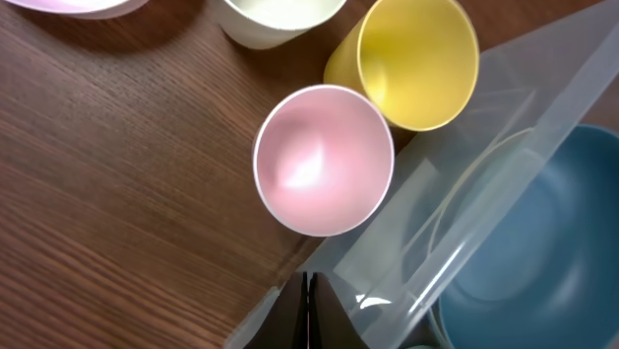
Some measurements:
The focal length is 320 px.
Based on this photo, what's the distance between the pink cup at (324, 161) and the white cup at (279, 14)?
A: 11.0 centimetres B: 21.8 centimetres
A
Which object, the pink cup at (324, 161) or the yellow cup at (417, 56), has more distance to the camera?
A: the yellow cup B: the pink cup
B
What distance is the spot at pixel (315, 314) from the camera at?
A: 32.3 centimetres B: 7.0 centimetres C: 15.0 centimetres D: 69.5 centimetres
B
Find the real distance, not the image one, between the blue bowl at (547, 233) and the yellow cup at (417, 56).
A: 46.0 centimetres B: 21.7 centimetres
B
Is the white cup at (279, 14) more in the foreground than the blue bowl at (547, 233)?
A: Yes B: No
A
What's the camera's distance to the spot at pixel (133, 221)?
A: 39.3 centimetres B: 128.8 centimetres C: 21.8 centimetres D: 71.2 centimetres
C
